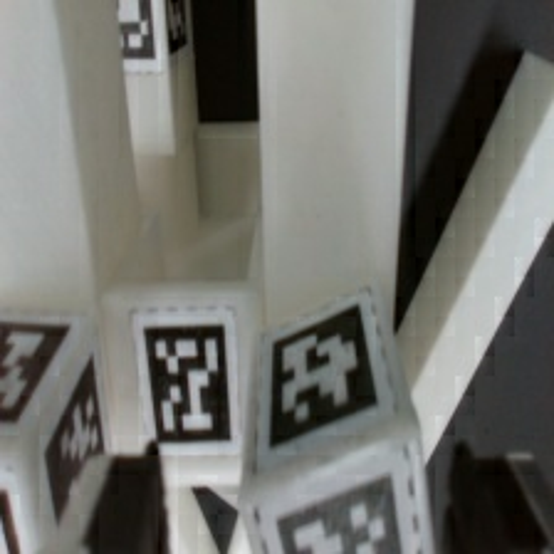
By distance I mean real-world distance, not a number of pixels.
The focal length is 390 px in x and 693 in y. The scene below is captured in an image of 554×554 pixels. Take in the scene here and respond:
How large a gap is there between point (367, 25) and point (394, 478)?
0.049 m

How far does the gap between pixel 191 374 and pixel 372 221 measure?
1.96 inches

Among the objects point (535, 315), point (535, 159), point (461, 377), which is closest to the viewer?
point (535, 159)

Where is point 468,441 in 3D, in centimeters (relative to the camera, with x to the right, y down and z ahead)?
(10.8, 5.4, 22.5)

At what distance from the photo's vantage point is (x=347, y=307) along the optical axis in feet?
0.289

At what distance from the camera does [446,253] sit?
0.187m

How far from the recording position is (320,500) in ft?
0.220

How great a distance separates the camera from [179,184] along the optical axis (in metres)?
0.163

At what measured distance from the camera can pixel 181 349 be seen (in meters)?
0.098

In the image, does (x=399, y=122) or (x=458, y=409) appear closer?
(x=399, y=122)

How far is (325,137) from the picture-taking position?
0.276ft

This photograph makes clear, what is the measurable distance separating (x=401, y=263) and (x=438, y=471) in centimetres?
8.1

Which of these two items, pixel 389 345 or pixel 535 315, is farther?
pixel 535 315

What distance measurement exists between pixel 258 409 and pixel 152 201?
9.8 centimetres

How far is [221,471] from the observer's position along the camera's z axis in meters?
0.106

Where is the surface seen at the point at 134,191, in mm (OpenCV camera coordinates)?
(-43, -13, 114)

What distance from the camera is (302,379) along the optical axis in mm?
79

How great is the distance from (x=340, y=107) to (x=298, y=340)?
0.098 ft

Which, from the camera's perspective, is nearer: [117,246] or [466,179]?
[117,246]

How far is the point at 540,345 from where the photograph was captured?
0.209 metres

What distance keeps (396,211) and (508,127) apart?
4.44 inches

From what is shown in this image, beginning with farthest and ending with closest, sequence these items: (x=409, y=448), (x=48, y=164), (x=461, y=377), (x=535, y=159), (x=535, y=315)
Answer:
(x=535, y=315), (x=461, y=377), (x=535, y=159), (x=48, y=164), (x=409, y=448)

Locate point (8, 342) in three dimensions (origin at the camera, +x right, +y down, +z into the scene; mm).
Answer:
(-63, 9, 90)
